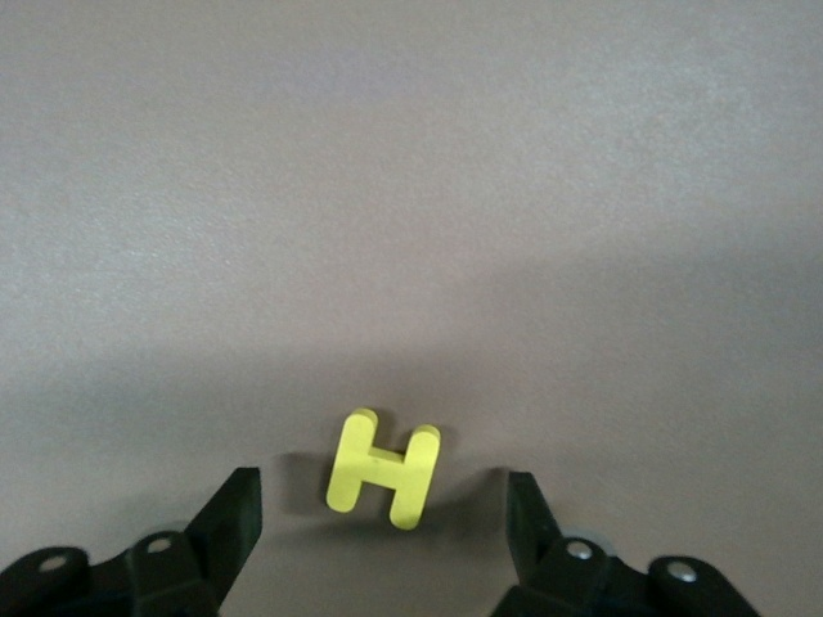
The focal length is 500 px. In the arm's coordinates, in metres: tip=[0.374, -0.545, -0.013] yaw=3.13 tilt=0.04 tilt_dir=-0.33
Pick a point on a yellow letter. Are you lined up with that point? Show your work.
Yellow letter: at (361, 463)
Going straight down, the gripper lands at: (384, 502)
Error right in the picture ≈ -0.005 m
Error up in the picture ≈ 0.019 m
Picture right, in the arm's axes = (cos(yaw), sin(yaw)) = (cos(3.13), sin(3.13)) = (-1.000, 0.012)
Picture up, in the arm's axes = (-sin(yaw), cos(yaw)) = (-0.012, -1.000)
Move = error right × picture right + error up × picture up = -0.005 × (-1.000, 0.012) + 0.019 × (-0.012, -1.000) = (0.005, -0.019) m
Goal = tip + move = (0.374, -0.545) + (0.005, -0.019) = (0.379, -0.564) m
Length of the move = √(0.005² + (-0.019)²) = 0.01965 m
Lined up (within 0.02 m)? 0.01965 < 0.02, so yes
